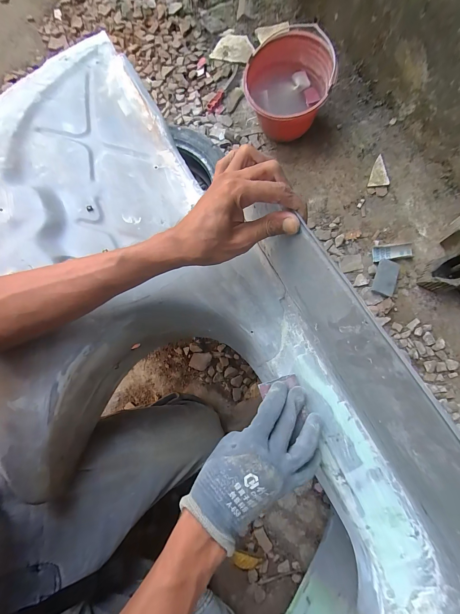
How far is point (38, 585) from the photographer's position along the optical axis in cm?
35.8

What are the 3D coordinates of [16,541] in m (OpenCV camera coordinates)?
(-0.291, 0.319, 0.361)

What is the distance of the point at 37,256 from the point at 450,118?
979mm

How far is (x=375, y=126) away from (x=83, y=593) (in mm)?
1232

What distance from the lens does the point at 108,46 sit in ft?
1.823

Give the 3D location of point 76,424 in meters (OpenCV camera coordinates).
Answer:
(-0.227, 0.173, 0.391)

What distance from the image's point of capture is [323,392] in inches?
14.18

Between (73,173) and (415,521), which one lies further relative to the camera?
(73,173)

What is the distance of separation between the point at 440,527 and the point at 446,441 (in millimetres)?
168

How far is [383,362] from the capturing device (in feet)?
0.817

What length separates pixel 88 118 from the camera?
1.541ft

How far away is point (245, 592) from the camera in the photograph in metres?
0.577

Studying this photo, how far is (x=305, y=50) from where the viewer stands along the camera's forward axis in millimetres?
776

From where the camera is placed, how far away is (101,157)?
0.446 m

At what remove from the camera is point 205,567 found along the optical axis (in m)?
0.260

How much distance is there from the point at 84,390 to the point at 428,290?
86.4cm

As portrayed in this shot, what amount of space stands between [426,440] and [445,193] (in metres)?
0.796

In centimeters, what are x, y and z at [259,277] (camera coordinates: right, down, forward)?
(4.4, -4.4, 39.1)

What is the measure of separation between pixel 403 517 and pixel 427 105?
0.936 m

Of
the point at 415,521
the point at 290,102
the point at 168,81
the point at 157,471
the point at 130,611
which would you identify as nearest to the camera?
the point at 130,611

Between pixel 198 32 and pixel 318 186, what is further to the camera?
pixel 198 32

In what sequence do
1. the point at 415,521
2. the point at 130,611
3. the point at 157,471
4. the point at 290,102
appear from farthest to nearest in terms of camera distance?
the point at 290,102 > the point at 157,471 > the point at 415,521 > the point at 130,611

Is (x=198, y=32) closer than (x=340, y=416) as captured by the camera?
No
